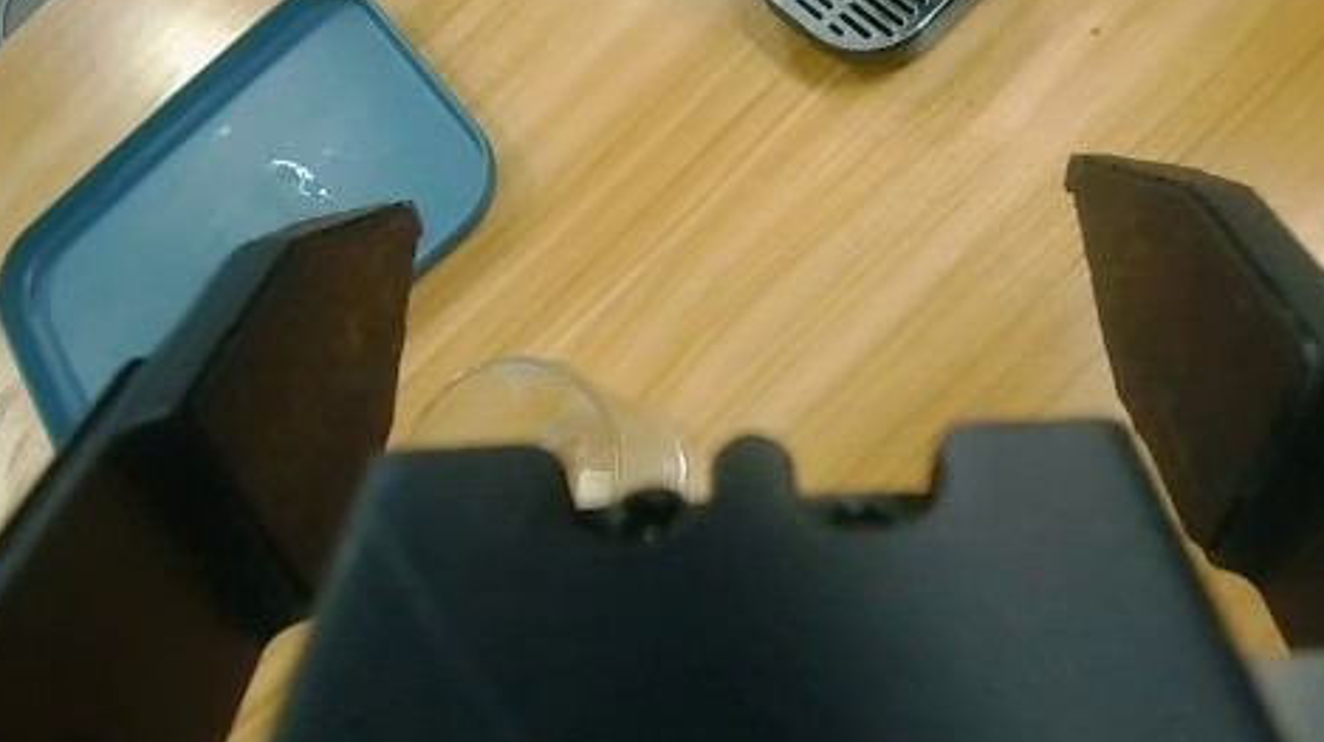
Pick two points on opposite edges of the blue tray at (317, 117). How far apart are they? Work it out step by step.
Physical size ≈ 24.1 cm
Opposite edges: (35, 400), (430, 72)
Size in pixels = sqrt((430 - 35)^2 + (400 - 72)^2) = 513 px
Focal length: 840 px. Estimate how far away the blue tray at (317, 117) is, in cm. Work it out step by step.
Distance from the camera = focal length * physical size / size in pixels = 840 * 24.1 / 513 = 39.5 cm
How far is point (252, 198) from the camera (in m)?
0.402
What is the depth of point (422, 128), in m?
0.392
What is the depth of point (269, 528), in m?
0.082
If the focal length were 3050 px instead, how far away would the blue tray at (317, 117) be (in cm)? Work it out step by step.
Distance from the camera = focal length * physical size / size in pixels = 3050 * 24.1 / 513 = 143.3 cm
